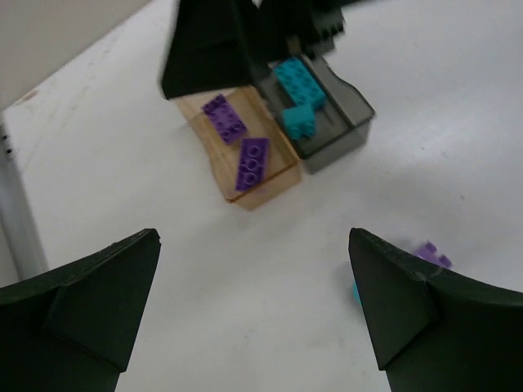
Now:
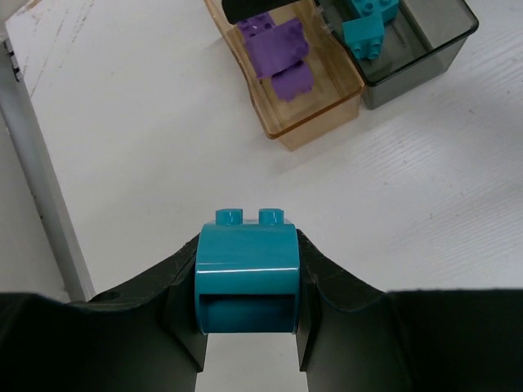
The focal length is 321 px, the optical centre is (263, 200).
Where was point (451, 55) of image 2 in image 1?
[365, 132]
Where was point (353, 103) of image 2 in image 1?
[295, 170]
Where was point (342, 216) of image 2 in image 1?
[296, 263]
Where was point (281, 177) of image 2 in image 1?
[243, 233]
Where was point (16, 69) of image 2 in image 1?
[8, 151]
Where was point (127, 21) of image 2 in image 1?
[111, 110]
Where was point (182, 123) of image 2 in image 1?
[158, 192]
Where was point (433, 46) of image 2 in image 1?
[354, 124]
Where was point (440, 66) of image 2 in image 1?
[361, 139]
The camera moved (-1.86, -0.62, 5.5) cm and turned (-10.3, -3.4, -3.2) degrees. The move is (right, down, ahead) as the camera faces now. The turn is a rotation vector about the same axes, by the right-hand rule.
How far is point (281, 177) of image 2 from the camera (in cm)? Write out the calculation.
In image 1: (243, 233)
Lens distortion: small
Without the rotation = (243, 233) rotated by (10.3, 3.4, 3.2) degrees = (262, 175)
Shift in x = 262 − 281 = -19 px
Pixels from centre = 262 − 263 = -1 px
Depth = (focal length × move right − pixels from centre × move ahead) ÷ shift = (321 × (-1.86) − (-1) × 5.5) ÷ (-19) = (-597.06 − (-5.5)) ÷ (-19) = -591.56 ÷ (-19) = 31.1 cm
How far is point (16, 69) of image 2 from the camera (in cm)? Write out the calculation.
In image 1: (8, 151)
Lens distortion: small
Without the rotation = (8, 151) rotated by (10.3, 3.4, 3.2) degrees = (31, 79)
Shift in x = 31 − 16 = 15 px
Pixels from centre = 31 − 263 = -232 px
Depth = (focal length × move right − pixels from centre × move ahead) ÷ shift = (321 × (-1.86) − (-232) × 5.5) ÷ 15 = (-597.06 − (-1276)) ÷ 15 = 678.94 ÷ 15 = 45.3 cm
